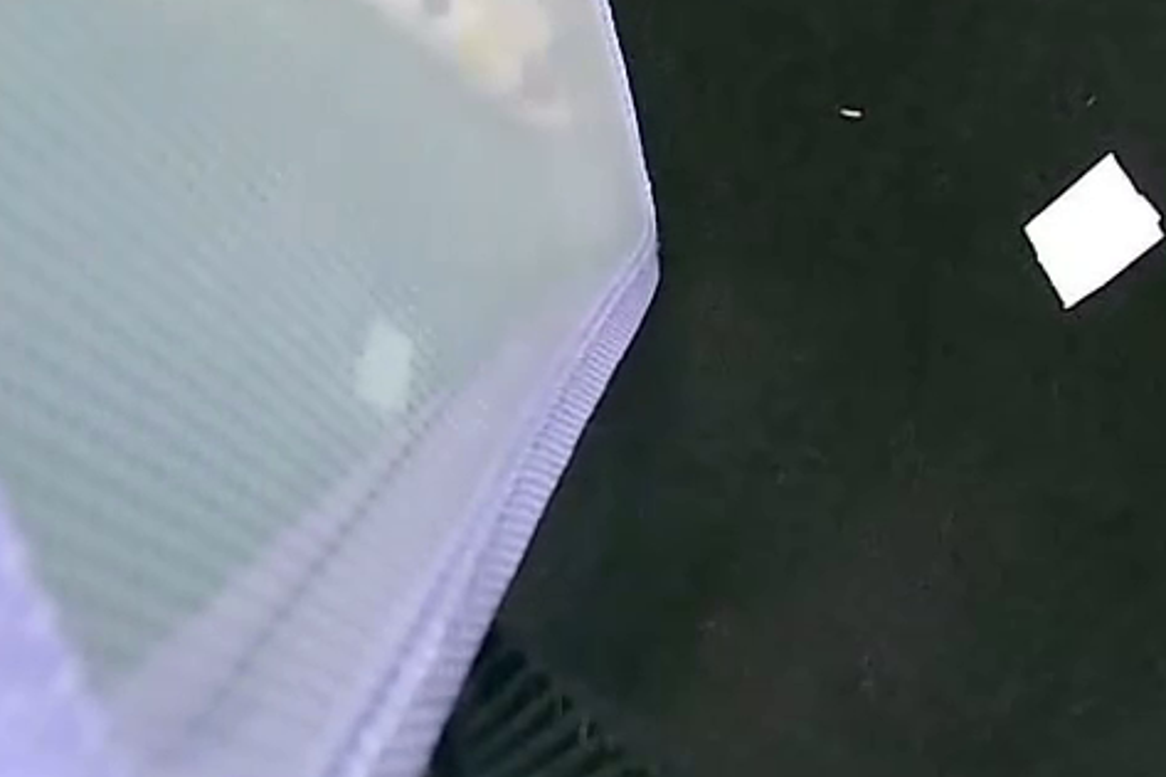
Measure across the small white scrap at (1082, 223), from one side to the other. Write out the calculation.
True span ~ 2.2 cm
Edge pixels: (1060, 194), (1121, 272)
Span in pixels = sqrt((1121 - 1060)**2 + (272 - 194)**2) = 99 px
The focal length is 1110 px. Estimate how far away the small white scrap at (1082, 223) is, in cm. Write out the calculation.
Depth = focal length * true span / span in pixels = 1110 * 2.2 / 99 = 24.7 cm
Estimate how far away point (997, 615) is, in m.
0.26
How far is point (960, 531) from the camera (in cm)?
25.6
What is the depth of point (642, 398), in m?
0.25
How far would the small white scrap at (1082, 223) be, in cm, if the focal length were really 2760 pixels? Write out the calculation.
Depth = focal length * true span / span in pixels = 2760 * 2.2 / 99 = 61.3 cm
